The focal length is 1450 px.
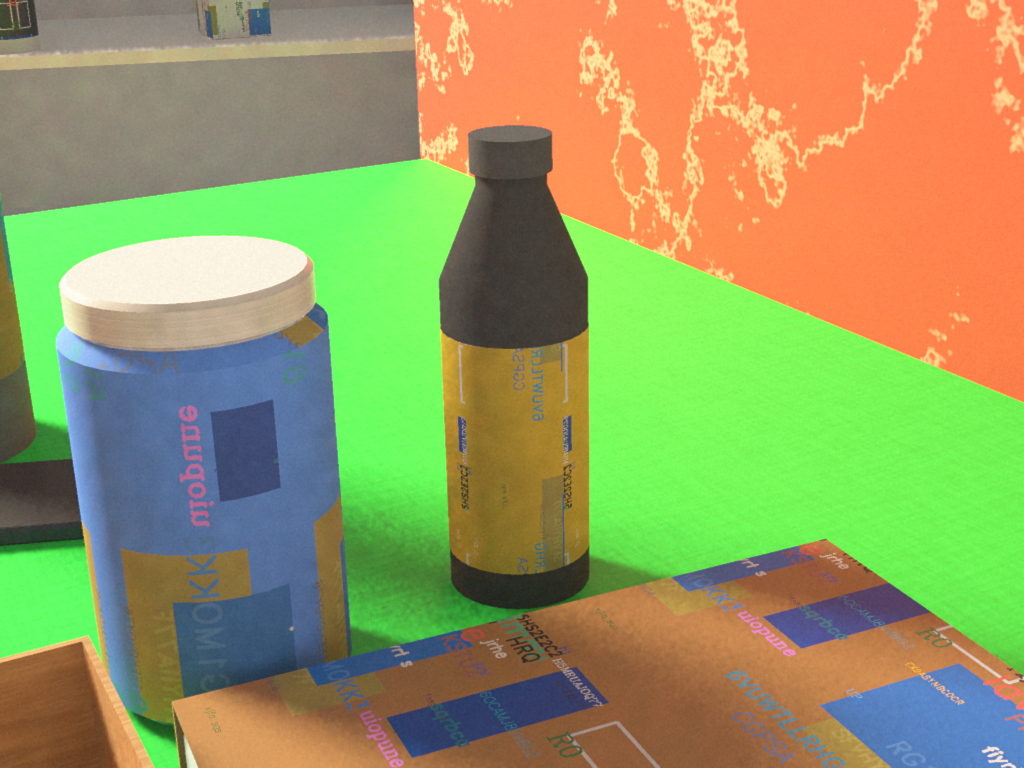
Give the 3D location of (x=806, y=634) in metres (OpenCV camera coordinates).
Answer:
(0.097, 0.082, 0.474)

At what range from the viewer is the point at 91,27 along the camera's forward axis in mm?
1700

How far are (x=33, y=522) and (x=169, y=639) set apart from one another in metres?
0.175

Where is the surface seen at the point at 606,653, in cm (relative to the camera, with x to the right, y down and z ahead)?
(3.0, 8.7, 46.6)

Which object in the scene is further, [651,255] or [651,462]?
[651,255]

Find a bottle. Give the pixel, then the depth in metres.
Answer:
(515, 382), 0.515 metres

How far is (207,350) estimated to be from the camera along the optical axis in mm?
432

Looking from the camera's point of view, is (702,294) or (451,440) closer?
(451,440)

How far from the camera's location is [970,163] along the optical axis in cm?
73.0

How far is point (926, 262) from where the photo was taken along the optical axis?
2.529ft

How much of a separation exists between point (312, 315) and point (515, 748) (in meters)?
0.150

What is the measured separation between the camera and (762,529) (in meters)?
0.606

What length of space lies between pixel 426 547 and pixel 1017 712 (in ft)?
0.826

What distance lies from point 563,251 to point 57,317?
0.483m

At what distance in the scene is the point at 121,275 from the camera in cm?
45.4

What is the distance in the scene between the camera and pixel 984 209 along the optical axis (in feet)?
2.387

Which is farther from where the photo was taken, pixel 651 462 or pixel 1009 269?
pixel 1009 269

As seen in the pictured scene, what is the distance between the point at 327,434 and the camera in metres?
0.471
